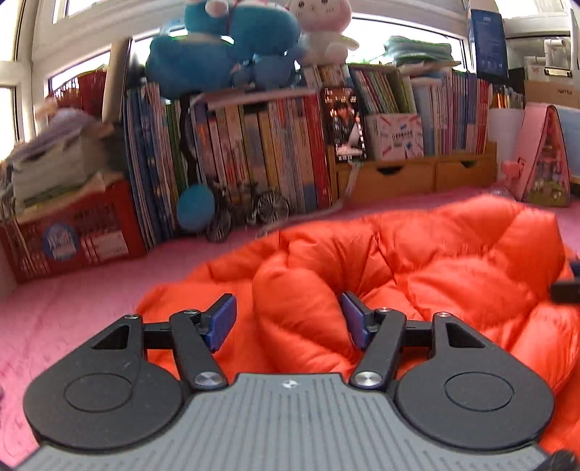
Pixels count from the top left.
For pixel x=195, y=115 and pixel x=190, y=328, how much farther from the camera is the first?
33.1 cm

how far away is the pink bedspread seen at x=65, y=315 from pixel x=347, y=308
37.5 cm

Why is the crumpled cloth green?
The crumpled cloth isn't green; it's a bright orange-red.

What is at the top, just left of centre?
It's a blue plush toy sitting above the row of books.

Looking at this photo, what's the depth of the pink bedspread seen at x=65, y=315?
26.8 cm

Would you say pixel x=257, y=191 is behind pixel x=347, y=308, depth-wise, from the camera's view? Return a boolean.
true

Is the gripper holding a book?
No, it isn't.

